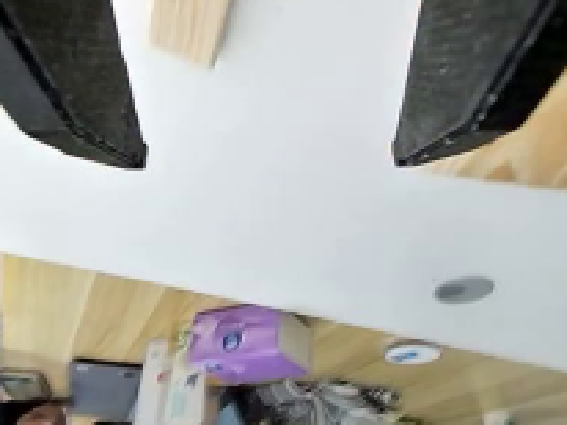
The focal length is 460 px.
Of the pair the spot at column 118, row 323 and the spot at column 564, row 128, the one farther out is the spot at column 118, row 323.
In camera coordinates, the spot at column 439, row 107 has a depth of 3.1 inches.
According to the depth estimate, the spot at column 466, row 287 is 19.4 inches from the camera.
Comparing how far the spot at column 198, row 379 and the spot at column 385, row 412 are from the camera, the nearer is the spot at column 198, row 379.
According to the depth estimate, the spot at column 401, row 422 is 40.0 inches from the camera.
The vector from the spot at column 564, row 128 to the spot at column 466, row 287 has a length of 10.1 inches.
